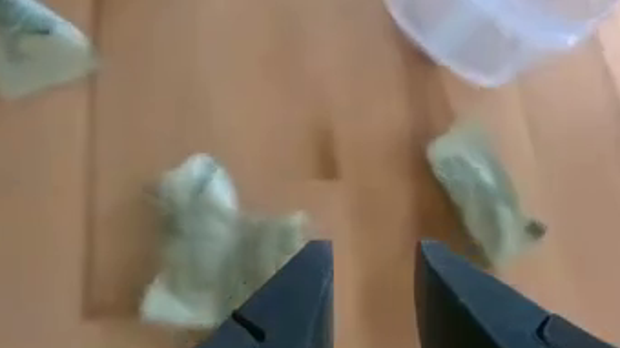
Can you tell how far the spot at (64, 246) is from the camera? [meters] 0.181 m
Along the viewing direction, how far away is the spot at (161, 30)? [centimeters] 21.8 cm
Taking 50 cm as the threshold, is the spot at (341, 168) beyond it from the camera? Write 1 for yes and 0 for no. 0
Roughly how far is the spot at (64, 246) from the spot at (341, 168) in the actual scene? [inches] 3.8 in
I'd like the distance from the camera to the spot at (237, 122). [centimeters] 21.2 cm
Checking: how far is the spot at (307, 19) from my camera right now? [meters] 0.238 m
